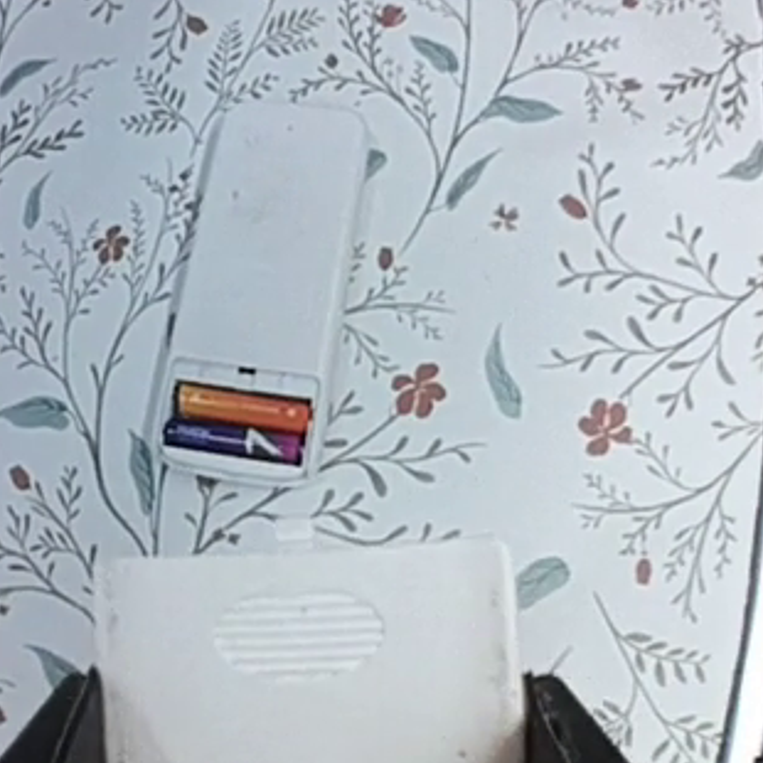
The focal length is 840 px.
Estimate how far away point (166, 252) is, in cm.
29.9
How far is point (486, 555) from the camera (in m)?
0.087
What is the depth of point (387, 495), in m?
0.261
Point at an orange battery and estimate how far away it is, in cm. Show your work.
Pixel: (200, 402)
Opposite edges: (175, 399), (309, 418)
Size in pixels = sqrt((309 - 175)^2 + (418 - 399)^2) = 135 px
Real size: about 4.3 cm
Depth = focal length * real size / size in pixels = 840 * 4.3 / 135 = 26.8 cm
